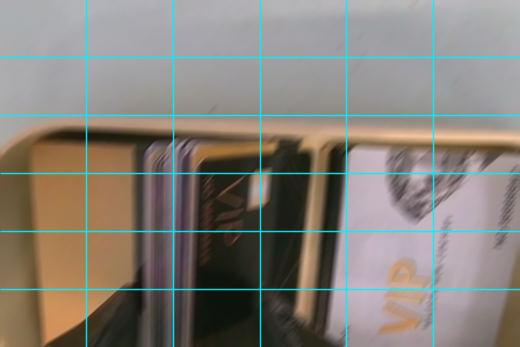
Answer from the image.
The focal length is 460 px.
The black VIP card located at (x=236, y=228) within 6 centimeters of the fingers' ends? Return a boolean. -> true
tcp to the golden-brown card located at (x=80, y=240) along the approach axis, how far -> approximately 1.3 centimeters
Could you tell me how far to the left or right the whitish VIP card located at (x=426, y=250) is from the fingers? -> 7.5 centimeters right
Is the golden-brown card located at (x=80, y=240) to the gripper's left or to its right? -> left
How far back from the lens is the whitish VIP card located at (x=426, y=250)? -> approximately 14.6 centimeters
